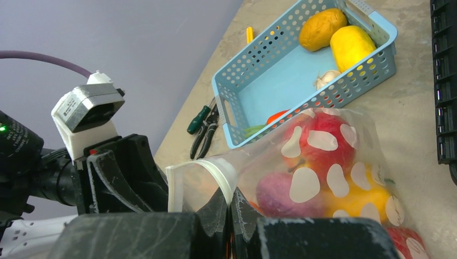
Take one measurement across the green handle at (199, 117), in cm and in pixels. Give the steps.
Actual span: about 8.4 cm
Edges: (189, 133), (208, 107)
Span in the image = sqrt((208 - 189)^2 + (133 - 107)^2) = 32 px
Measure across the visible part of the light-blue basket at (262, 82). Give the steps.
Actual span: about 31.6 cm
Edges: (215, 95), (392, 25)
Span in the image = sqrt((392 - 215)^2 + (95 - 25)^2) = 190 px
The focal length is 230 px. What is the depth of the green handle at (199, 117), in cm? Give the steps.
Distance from the camera = focal length * actual span / span in the image = 230 * 8.4 / 32 = 60.4 cm
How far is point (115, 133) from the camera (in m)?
0.25
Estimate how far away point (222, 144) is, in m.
0.56
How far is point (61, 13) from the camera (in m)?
0.52
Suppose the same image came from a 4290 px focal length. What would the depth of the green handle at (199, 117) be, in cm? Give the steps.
Distance from the camera = focal length * actual span / span in the image = 4290 * 8.4 / 32 = 1126.1 cm
